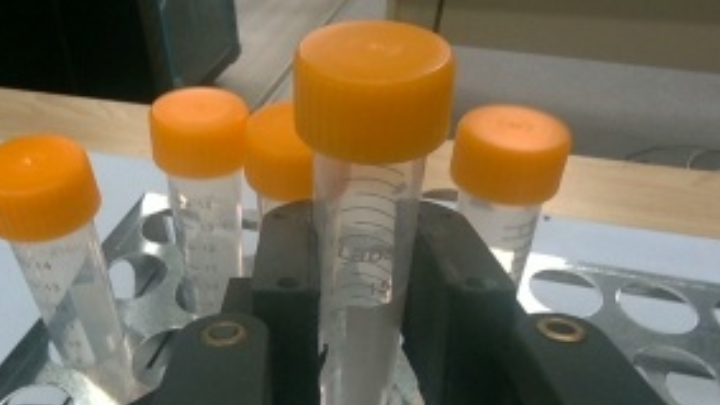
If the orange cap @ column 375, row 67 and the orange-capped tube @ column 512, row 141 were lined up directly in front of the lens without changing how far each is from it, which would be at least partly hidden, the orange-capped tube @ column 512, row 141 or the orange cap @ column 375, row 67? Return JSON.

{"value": "the orange-capped tube"}

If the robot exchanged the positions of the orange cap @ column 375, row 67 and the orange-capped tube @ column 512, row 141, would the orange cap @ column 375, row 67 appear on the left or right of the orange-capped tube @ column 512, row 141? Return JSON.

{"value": "right"}

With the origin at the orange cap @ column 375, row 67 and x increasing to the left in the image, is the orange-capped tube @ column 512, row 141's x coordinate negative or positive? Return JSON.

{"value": "negative"}

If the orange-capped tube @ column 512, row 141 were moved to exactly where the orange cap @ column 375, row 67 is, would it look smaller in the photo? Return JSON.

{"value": "no"}

